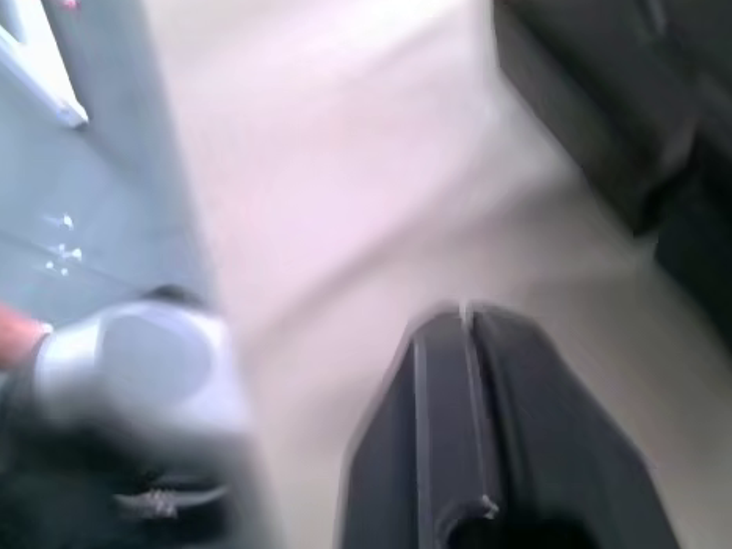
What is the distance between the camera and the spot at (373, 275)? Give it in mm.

131 millimeters

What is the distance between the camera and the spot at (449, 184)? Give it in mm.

138 millimeters

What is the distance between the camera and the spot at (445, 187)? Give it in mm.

138 millimeters

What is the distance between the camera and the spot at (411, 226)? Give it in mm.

135 millimeters

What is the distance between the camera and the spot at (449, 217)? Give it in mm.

134 millimeters

